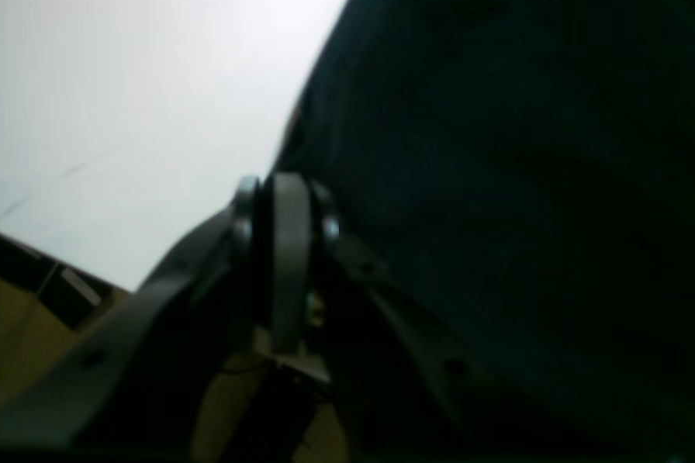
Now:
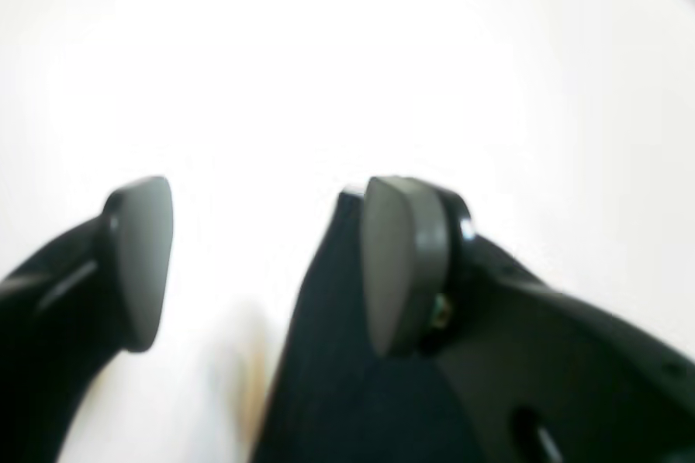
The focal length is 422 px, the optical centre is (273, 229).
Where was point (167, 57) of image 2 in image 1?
out of view
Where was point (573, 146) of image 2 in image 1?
out of view
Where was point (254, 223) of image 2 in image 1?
out of view
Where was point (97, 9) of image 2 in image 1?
out of view
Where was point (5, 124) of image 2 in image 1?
out of view
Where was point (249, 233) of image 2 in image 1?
out of view
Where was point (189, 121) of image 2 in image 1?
out of view
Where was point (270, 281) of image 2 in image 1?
out of view
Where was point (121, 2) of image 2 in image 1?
out of view
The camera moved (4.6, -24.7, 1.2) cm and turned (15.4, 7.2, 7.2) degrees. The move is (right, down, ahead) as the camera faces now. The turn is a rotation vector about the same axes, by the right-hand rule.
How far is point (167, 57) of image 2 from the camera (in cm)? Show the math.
Same point in image 1: out of view, so can't triangulate
Estimated depth ~ 21.7 cm
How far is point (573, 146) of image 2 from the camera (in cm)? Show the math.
Same point in image 1: out of view, so can't triangulate
Estimated depth ~ 26.4 cm
